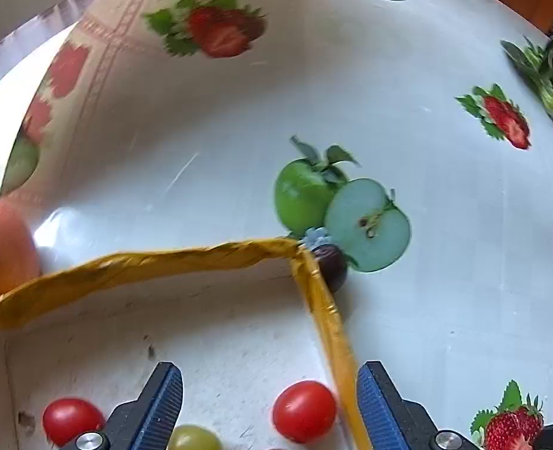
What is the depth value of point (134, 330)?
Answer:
179 mm
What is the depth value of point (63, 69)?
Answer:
195 mm
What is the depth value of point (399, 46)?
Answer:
275 mm
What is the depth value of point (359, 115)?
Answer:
248 mm
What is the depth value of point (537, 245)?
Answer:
239 mm
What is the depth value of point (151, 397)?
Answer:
92 mm
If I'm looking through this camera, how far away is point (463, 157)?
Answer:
250 mm
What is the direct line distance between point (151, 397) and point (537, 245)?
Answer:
289 mm
